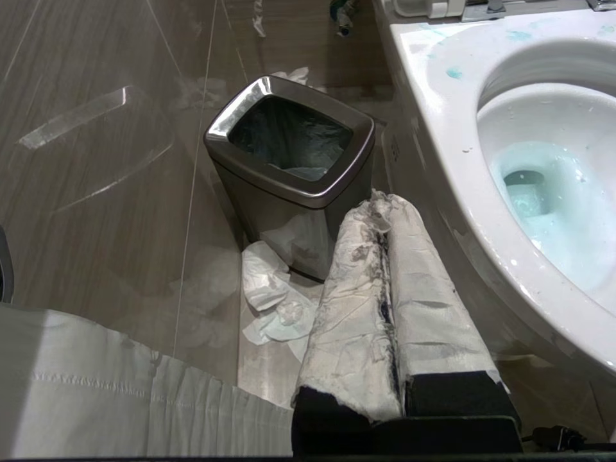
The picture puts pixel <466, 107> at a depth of 45.2 cm.
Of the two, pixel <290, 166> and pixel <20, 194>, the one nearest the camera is pixel <20, 194>.
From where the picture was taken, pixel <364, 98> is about 107.2 cm away.
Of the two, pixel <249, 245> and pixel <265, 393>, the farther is pixel <249, 245>.
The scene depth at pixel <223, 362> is 64.1 cm.
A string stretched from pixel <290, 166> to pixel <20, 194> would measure 53.5 cm.
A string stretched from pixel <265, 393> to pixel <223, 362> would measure 11.0 cm.
